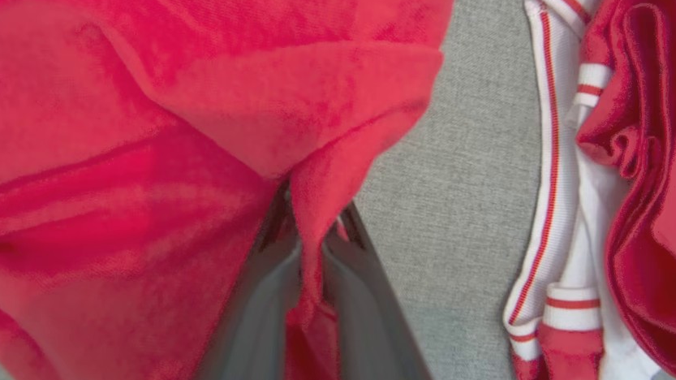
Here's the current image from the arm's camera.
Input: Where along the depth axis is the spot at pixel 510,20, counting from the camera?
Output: roughly 17.3 cm
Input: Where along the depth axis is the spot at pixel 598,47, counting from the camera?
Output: roughly 16.3 cm
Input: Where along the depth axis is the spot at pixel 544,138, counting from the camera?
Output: roughly 18.0 cm
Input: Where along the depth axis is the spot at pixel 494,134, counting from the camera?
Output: roughly 17.3 cm
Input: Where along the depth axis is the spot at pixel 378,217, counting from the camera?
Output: roughly 16.0 cm
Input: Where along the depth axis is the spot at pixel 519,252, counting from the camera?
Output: roughly 18.2 cm
